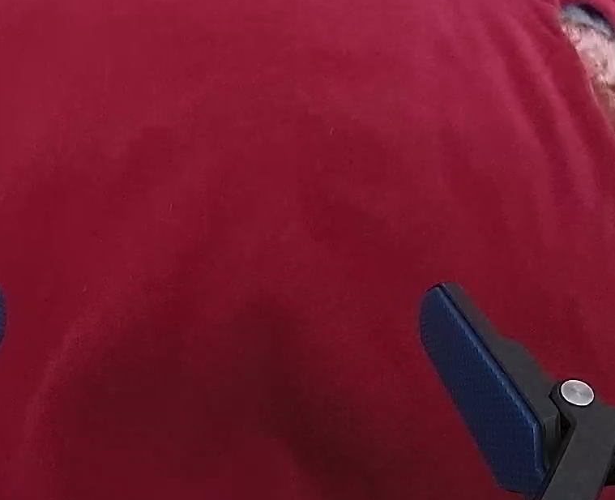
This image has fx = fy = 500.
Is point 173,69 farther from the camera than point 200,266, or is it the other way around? Point 173,69.
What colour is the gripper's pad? Dark blue
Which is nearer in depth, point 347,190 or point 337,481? Point 337,481.
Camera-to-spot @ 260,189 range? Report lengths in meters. 0.173 meters.
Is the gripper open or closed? Open
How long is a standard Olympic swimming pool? 50 metres
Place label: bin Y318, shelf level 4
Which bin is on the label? Y318
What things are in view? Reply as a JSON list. ["red fabric", "gripper finger"]
